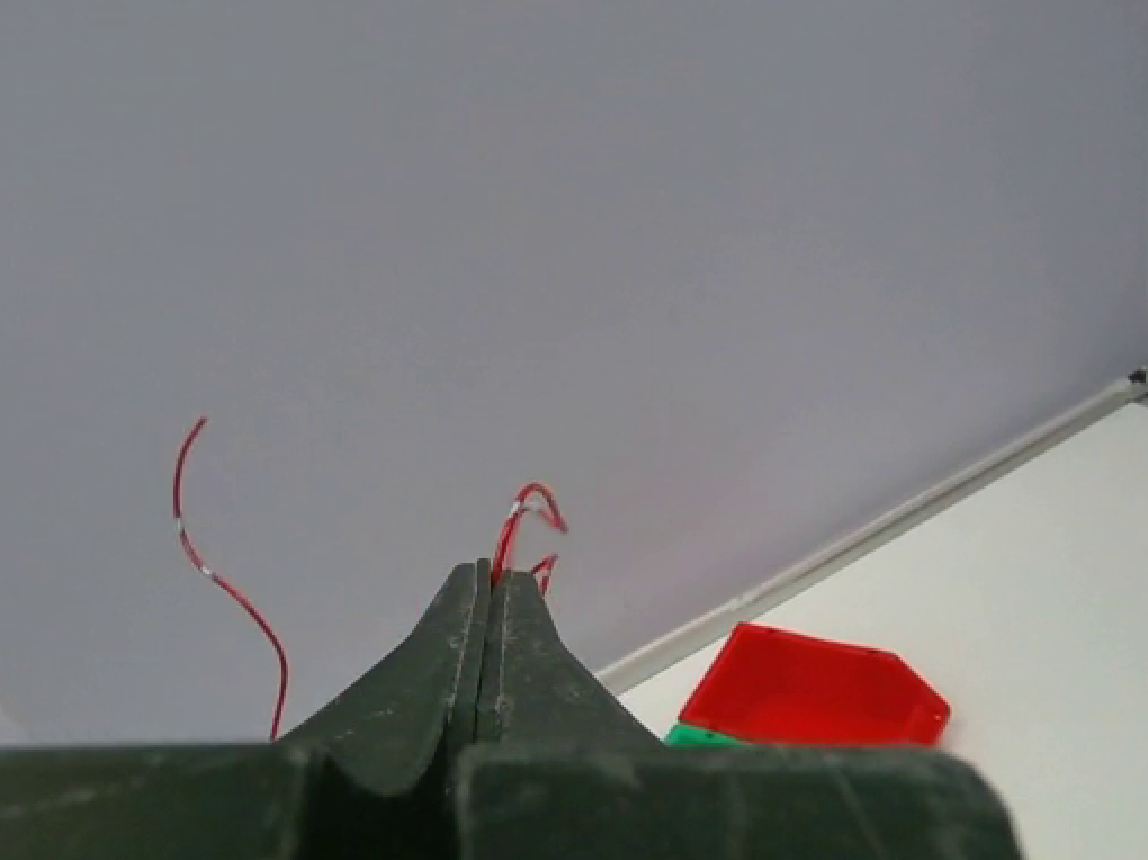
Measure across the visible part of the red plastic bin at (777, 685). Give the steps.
True span ≈ 18.6 cm
Edge pixels: (707, 674), (943, 722)
Span in the image = √((943 − 707)² + (722 − 674)²) = 241 px
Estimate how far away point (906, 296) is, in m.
0.843
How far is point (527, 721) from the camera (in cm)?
8.2
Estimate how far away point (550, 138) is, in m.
0.663
